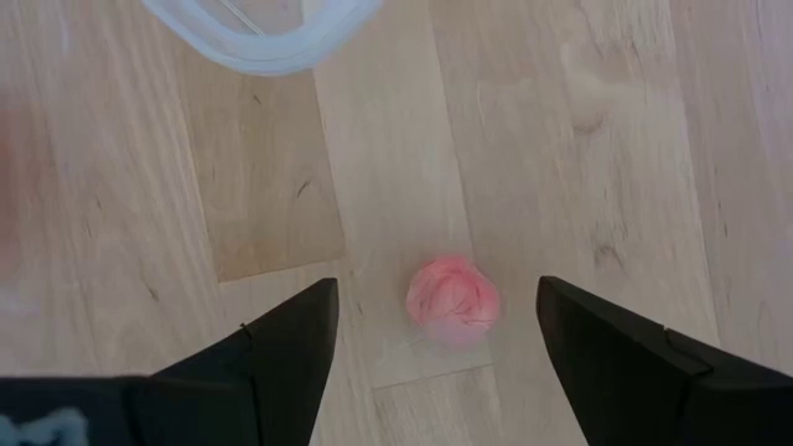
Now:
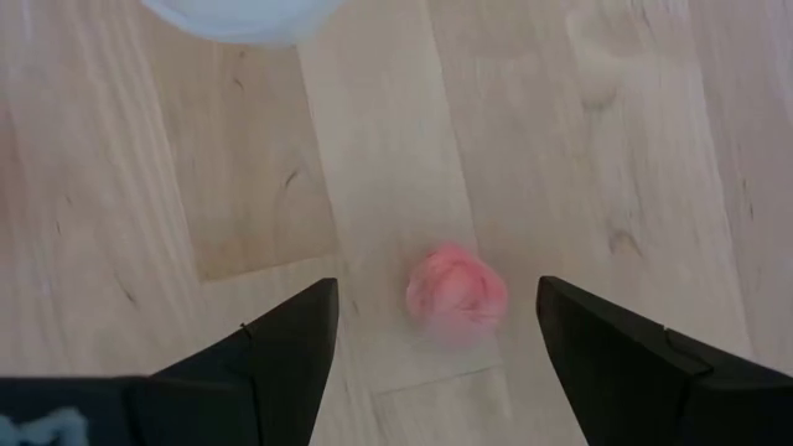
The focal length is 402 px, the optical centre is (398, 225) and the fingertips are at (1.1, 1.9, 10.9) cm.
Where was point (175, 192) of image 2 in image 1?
[196, 199]
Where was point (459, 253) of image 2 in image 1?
[456, 262]
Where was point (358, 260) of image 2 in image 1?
[363, 265]
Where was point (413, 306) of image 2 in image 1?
[412, 309]
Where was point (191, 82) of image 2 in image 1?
[214, 98]
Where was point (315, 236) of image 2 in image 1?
[324, 241]
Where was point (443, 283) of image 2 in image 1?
[440, 289]
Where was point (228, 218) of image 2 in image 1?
[244, 224]
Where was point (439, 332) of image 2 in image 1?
[436, 334]
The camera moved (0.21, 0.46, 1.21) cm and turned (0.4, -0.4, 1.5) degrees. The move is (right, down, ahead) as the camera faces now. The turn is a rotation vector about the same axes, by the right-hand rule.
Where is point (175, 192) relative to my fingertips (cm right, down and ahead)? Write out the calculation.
Same point in image 1: (196, 199)
Lens distortion: small
Corrected for the turn = (196, 199) rotated by (-0.4, 0.4, -1.5) degrees = (199, 207)
Disparity in x = 199 − 175 = 24 px
Pixels from centre = 199 − 398 = -199 px
Depth = (focal length × move right − pixels from centre × move ahead) / disparity = (402 × 0.21 − (-199) × 1.21) / 24 = (84.42 − (-240.79)) / 24 = 325.21 / 24 = 13.6 cm
Right of the camera = (x − centre x) × depth / focal length = (175 − 398) × 13.6 / 402 = -7.5 cm
Down from the camera = (y − centre y) × depth / focal length = (192 − 225) × 13.6 / 402 = -1.1 cm
From the fingertips = (right, down, depth) − fingertips = (-7.5, -1.1, 13.6) − (1.1, 1.9, 10.9) = (-8.6, -3.0, 2.7) cm
Between the fingers? no
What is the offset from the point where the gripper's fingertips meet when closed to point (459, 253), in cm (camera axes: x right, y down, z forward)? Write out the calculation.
Same point in image 1: (456, 262)
Lens distortion: small
Corrected for the turn = (456, 262) rotated by (-0.4, 0.4, -1.5) degrees = (460, 263)
Disparity in y = 263 − 253 = 10 px
Pixels from centre = 263 − 225 = 38 px
Depth = (focal length × move down − pixels from centre × move ahead) / disparity = (402 × 0.46 − 38 × 1.21) / 10 = (184.92 − 45.98) / 10 = 138.94 / 10 = 13.9 cm
Right of the camera = (x − centre x) × depth / focal length = (459 − 398) × 13.9 / 402 = 2.1 cm
Down from the camera = (y − centre y) × depth / focal length = (253 − 225) × 13.9 / 402 = 1.0 cm
From the fingertips = (right, down, depth) − fingertips = (2.1, 1.0, 13.9) − (1.1, 1.9, 10.9) = (1.0, -0.9, 3.0) cm
Between the fingers? no
